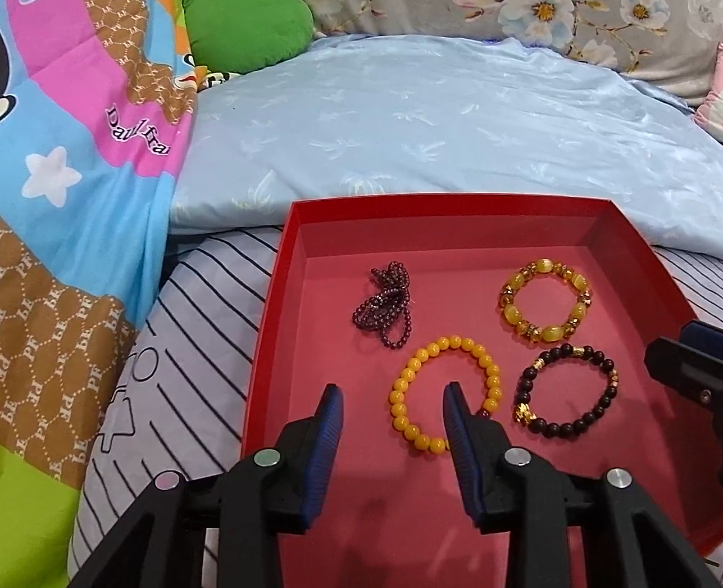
> Need the camera-distance difference: the spot at (503, 36) minus the spot at (330, 329).
Approx. 0.495 m
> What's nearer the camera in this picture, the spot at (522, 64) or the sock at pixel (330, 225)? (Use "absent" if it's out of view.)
absent
> Locate a shallow red tray with one point. (Use "absent" if it's out of view.)
(447, 205)
> How long would a straight line from the spot at (631, 230) to the spot at (177, 419) be?
Approx. 0.322 m
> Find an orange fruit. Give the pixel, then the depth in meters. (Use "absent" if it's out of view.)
absent
> Where along the depth axis is the folded pale blue quilt at pixel (447, 122), counting from the camera? (Use "absent" if it's out of view.)
Approx. 0.332 m
